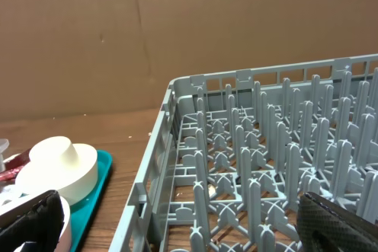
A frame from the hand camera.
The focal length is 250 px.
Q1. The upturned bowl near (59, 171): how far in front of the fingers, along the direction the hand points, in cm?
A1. 20.3cm

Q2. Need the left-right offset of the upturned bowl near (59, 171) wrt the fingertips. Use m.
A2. left 0.166m

